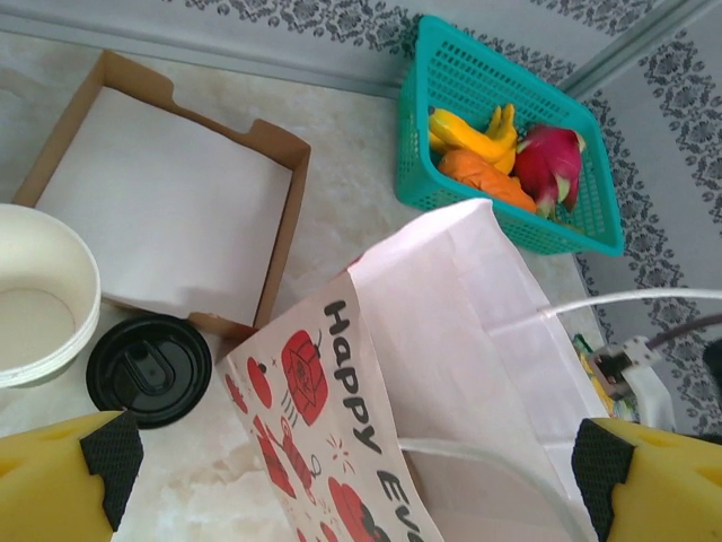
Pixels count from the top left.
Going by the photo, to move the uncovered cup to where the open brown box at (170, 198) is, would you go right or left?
right

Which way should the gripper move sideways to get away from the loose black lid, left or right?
right

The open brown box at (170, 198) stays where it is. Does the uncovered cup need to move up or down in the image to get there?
up

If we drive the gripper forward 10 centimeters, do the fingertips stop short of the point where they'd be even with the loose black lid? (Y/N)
Y

